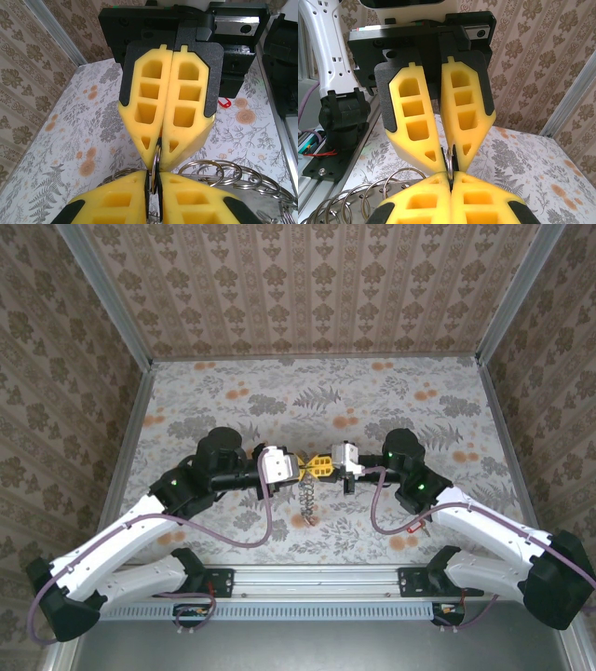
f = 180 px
In this picture, how far from the camera is the red tag at (224,101)? Report lengths in m. Digits only. 0.440
The point at (221,134) is how far from the camera? Report lengths in m. Digits only. 0.393
Which is further into the scene, the point at (119,13) or the point at (74,136)? point at (74,136)
closer one? the point at (75,173) / the point at (158,72) point at (158,72)
Camera-to-point at (230,21) range? Report lengths in m. Digits only. 0.112
Judging from the image, how far is the red tag at (224,101) from the point at (75,173)? Report lengths in m. Digits only. 0.417
Give me the depth of the point at (180,46). Report lengths in m. Digits only. 0.099
